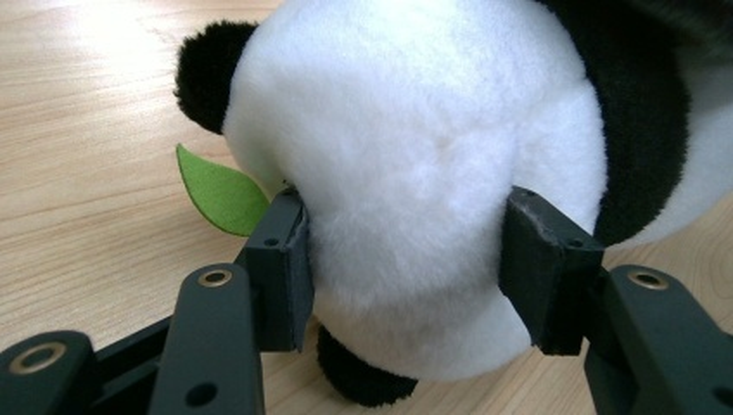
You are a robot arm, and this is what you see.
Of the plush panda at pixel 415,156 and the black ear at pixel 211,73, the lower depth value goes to the plush panda.
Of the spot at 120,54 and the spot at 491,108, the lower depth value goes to the spot at 491,108.
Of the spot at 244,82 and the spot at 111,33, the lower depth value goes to the spot at 244,82.
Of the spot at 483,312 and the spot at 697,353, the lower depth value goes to the spot at 697,353.
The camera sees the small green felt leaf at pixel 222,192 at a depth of 10.3 centimetres.
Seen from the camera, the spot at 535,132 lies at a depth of 8.9 centimetres.
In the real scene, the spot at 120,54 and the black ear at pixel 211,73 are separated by 14.3 centimetres, point to point.
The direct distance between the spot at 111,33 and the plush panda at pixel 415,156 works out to 21.7 centimetres.
